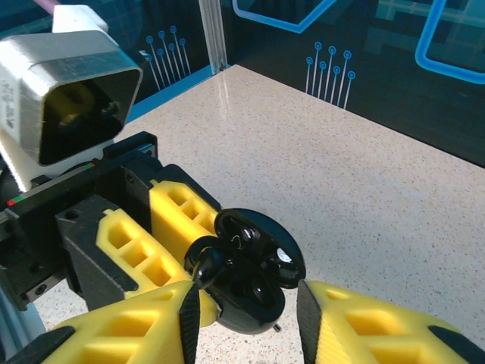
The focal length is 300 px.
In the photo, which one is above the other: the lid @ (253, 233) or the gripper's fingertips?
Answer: In the photo, the lid @ (253, 233) is above the gripper's fingertips.
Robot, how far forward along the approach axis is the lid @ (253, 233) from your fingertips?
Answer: Close to 4.1 cm.
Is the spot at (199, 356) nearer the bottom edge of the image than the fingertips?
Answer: Yes.
